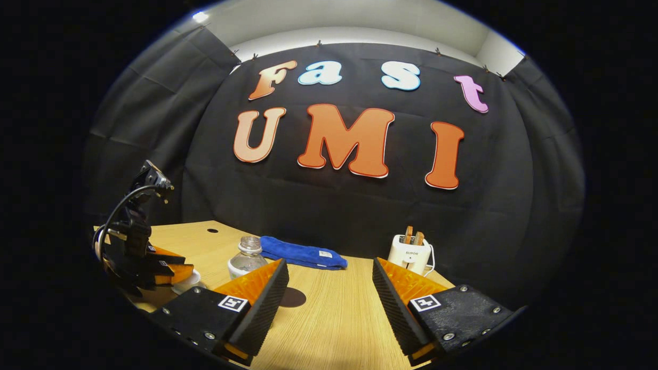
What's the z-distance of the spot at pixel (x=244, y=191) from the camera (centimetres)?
69.2 cm

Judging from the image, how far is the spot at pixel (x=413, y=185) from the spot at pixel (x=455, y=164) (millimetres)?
194 mm

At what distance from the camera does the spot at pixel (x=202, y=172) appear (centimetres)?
72.2 cm

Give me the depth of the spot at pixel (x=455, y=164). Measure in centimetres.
49.0 cm

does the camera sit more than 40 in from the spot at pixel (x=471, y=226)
no

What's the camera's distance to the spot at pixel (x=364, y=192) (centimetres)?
56.9 cm

